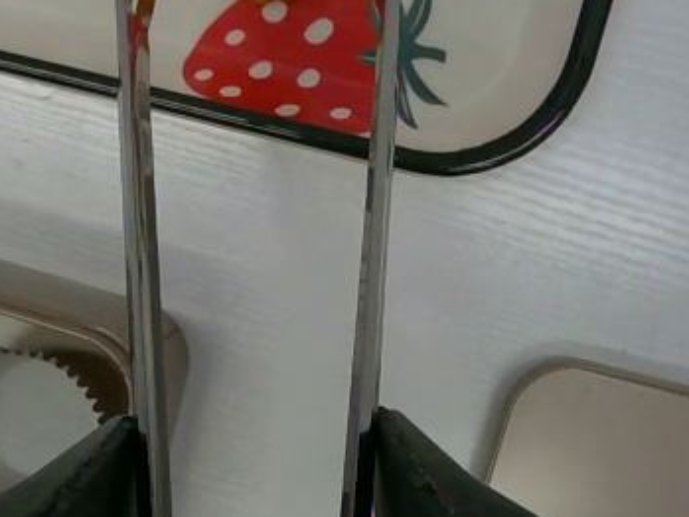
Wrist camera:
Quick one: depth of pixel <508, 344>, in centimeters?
The camera's distance to pixel <508, 344> comes out to 27.5 cm.

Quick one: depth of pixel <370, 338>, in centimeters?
The camera's distance to pixel <370, 338> comes out to 27.4 cm.

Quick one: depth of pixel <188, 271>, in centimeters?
The camera's distance to pixel <188, 271> comes out to 27.8 cm.

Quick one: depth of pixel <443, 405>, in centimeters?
The camera's distance to pixel <443, 405> comes out to 27.8 cm.

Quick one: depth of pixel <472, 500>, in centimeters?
The camera's distance to pixel <472, 500> comes out to 9.7 cm.

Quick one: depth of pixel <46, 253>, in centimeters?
The camera's distance to pixel <46, 253> comes out to 28.0 cm.

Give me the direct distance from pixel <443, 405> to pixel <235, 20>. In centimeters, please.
Straight-line distance, pixel <443, 405> to pixel <235, 20>: 15.1 cm.

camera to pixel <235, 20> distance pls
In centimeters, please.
From the viewpoint of this photo, pixel <235, 20> is 26.8 cm away.

